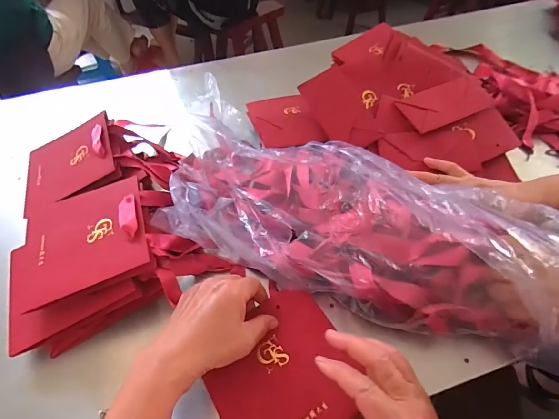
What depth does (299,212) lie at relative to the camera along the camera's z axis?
39.3 centimetres

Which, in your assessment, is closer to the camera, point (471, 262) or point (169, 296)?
point (471, 262)

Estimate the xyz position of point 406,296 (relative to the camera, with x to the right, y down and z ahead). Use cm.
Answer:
(12.9, 8.9, 34.7)

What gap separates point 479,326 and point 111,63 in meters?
2.50

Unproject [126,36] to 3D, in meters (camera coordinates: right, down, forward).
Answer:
(-0.712, -0.807, 1.595)

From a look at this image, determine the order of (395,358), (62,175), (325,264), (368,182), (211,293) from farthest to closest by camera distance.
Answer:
(62,175), (368,182), (325,264), (211,293), (395,358)

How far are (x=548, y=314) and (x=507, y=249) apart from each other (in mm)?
63

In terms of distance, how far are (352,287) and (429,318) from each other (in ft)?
0.27

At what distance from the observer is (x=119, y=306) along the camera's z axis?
0.37m

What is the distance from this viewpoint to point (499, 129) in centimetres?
51.3

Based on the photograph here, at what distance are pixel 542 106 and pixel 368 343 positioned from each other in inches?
21.17

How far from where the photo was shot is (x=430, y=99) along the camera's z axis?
527mm

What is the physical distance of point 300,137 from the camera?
51.8 cm

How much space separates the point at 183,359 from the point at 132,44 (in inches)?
71.81

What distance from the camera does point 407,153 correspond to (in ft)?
1.61

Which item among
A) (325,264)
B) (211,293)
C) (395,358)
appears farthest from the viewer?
(325,264)

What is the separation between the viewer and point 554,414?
0.98 metres

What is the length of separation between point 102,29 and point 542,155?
164.5 cm

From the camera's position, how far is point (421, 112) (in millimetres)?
515

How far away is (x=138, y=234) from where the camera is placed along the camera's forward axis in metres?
0.38

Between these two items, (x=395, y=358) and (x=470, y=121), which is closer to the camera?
(x=395, y=358)

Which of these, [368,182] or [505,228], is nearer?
[505,228]

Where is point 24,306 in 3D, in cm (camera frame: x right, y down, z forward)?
(-27.7, 10.6, 37.3)
